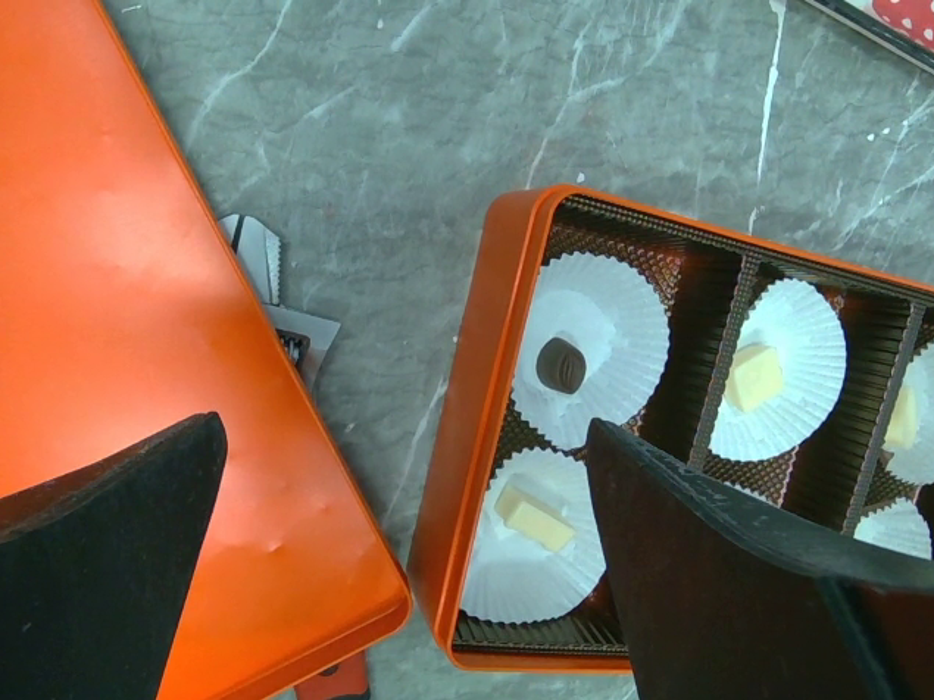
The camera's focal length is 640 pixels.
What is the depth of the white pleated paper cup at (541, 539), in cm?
29.7
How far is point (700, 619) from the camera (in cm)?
8.6
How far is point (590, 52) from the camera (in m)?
0.287
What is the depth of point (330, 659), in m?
0.278
